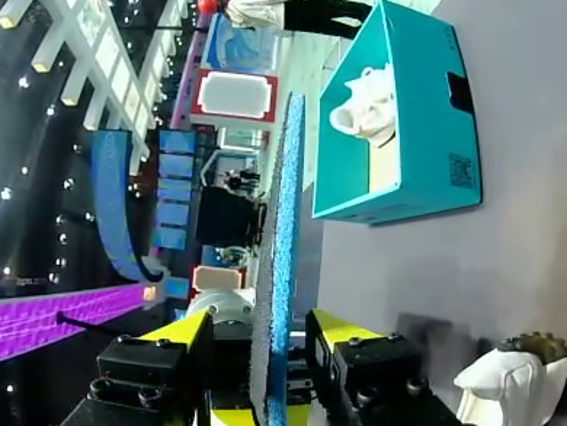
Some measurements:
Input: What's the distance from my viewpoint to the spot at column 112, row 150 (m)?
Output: around 6.55m
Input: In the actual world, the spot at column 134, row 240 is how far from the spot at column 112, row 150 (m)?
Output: around 2.32m
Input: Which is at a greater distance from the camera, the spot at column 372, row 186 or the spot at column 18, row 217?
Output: the spot at column 18, row 217
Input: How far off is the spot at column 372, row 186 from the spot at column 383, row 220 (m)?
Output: around 0.12m
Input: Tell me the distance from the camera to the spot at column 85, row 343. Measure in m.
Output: around 6.04m
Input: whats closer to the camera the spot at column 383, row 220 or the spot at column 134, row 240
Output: the spot at column 383, row 220
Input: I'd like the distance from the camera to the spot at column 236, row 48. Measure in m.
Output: around 6.86m
